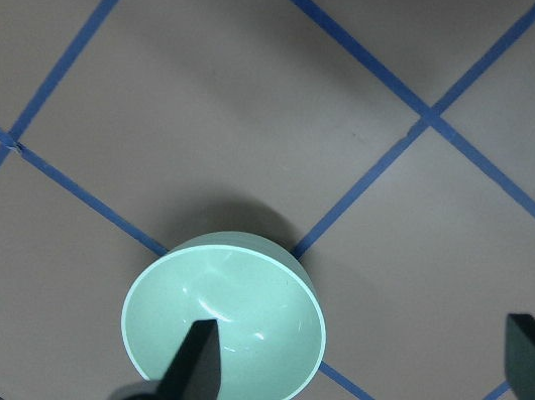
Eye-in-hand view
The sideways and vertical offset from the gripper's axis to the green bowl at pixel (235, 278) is 85mm to the left and 65mm down.
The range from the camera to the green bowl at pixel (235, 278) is 384mm.
